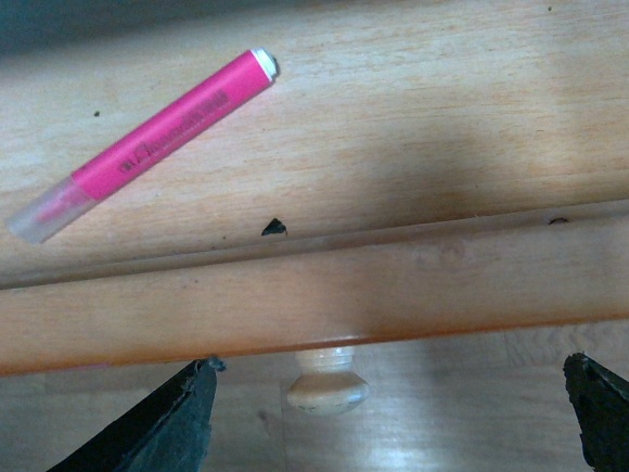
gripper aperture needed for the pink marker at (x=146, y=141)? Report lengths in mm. 17 millimetres
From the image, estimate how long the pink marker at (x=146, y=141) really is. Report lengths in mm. 137 millimetres
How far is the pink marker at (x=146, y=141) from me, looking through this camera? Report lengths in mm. 185 millimetres
